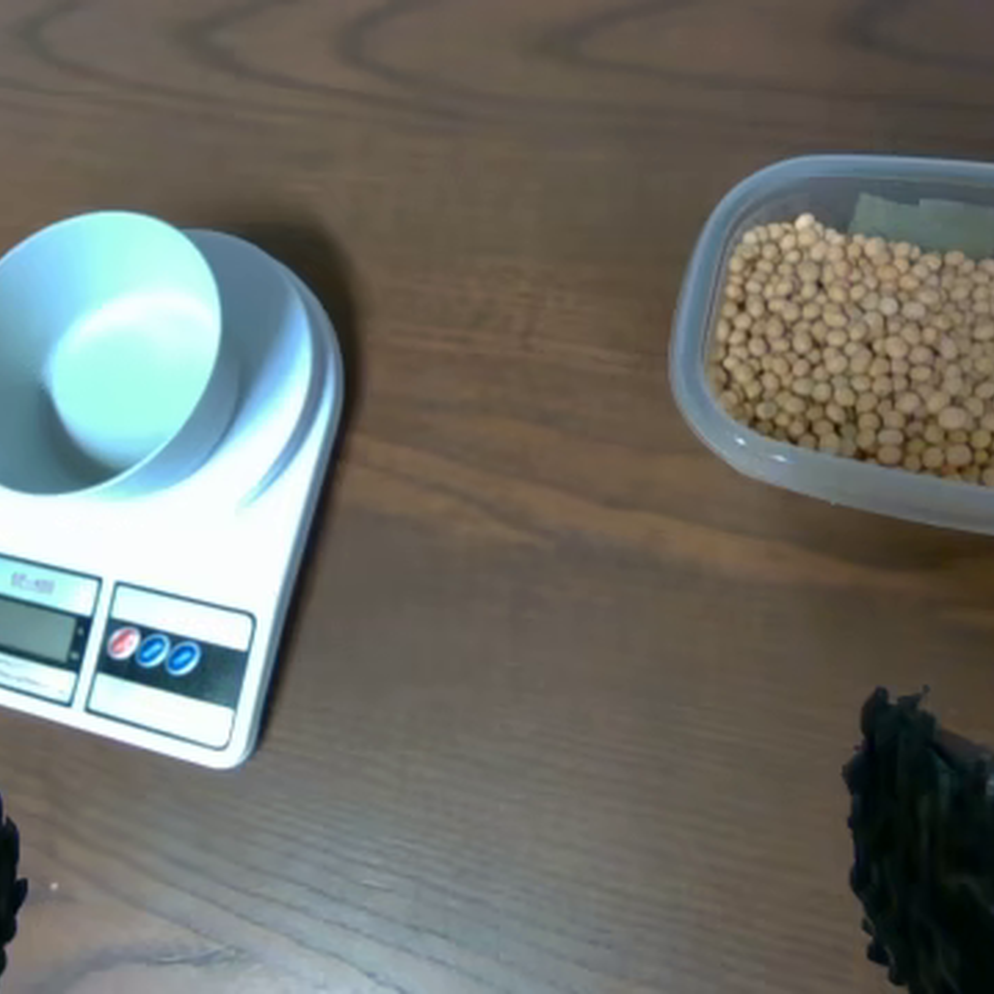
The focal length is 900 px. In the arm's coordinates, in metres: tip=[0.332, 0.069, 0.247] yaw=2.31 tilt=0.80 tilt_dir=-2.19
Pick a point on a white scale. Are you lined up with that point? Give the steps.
White scale: pixel (114, 625)
Going straight down, the gripper lands at: (557, 822)
Error right in the picture: about -0.178 m
Error up in the picture: about 0.077 m
Picture right, in the arm's axes = (cos(yaw), sin(yaw)) = (cos(2.31), sin(2.31)) = (-0.674, 0.739)
Picture up, in the arm's axes = (-sin(yaw), cos(yaw)) = (-0.739, -0.674)
Move = error right * picture right + error up * picture up = -0.178 * (-0.674, 0.739) + 0.077 * (-0.739, -0.674) = (0.063, -0.183) m
Goal = tip + move = (0.332, 0.069) + (0.063, -0.183) = (0.395, -0.114) m
Length of the move = sqrt(0.063^2 + (-0.183)^2) = 0.194 m
Lined up (within 0.02 m)? 0.194 >= 0.02, so no
